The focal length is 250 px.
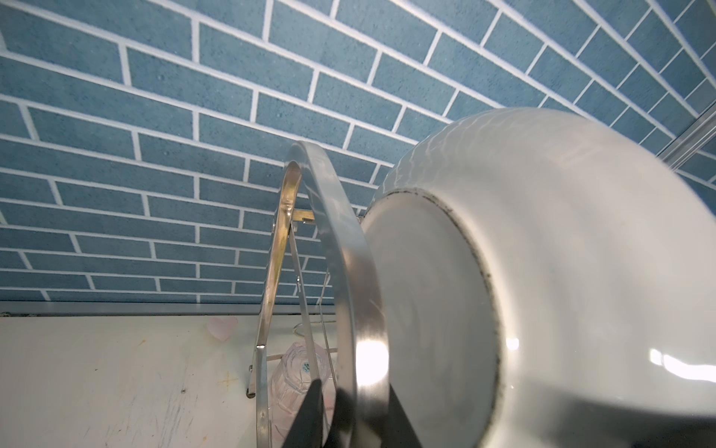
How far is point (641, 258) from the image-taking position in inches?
2.55

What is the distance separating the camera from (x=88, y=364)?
0.365 m

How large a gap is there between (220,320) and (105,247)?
0.204 meters

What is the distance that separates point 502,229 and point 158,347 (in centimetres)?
51.2

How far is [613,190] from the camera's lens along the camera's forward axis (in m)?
0.069

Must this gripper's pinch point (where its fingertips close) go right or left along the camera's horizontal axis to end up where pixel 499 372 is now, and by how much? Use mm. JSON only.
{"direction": "right", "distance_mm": 48}

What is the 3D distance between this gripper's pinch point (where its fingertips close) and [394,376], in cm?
3.6

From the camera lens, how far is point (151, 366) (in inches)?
15.34

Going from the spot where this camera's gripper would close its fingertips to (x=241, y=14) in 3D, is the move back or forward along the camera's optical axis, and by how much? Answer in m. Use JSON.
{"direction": "forward", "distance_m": 0.154}

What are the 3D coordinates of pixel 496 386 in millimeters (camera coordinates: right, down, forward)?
(47, 42, 80)

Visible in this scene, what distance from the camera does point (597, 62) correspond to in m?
0.371

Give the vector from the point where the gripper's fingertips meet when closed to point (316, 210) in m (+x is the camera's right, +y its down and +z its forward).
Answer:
(-0.012, -0.063, 0.000)

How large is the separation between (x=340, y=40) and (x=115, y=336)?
0.517 meters

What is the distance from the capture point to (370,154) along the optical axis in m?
0.378

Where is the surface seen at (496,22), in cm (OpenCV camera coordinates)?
(18.0, -25.2, 30.6)

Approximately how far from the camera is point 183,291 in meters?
0.474

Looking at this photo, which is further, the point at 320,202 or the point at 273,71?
the point at 273,71

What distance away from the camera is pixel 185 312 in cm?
47.1

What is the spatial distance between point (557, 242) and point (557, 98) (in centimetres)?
46.8

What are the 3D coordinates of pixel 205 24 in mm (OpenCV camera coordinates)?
(-140, -202, 246)

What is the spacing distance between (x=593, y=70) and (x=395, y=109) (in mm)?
315

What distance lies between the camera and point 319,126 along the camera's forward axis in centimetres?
33.4

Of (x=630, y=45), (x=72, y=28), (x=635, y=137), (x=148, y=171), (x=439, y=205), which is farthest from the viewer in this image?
(x=635, y=137)

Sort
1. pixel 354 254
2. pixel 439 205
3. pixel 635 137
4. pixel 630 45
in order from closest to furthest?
pixel 354 254 → pixel 439 205 → pixel 630 45 → pixel 635 137

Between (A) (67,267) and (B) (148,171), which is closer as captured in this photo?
(B) (148,171)

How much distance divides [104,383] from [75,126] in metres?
0.319

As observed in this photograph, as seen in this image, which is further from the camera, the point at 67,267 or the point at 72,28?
the point at 67,267
